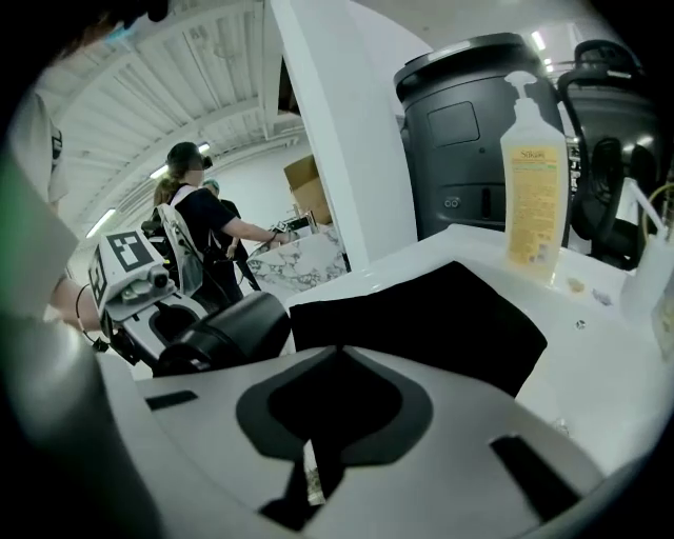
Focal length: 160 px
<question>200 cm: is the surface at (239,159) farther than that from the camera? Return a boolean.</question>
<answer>True</answer>
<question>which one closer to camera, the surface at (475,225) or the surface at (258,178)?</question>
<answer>The surface at (475,225)</answer>
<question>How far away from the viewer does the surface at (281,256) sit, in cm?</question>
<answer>Approx. 75 cm</answer>
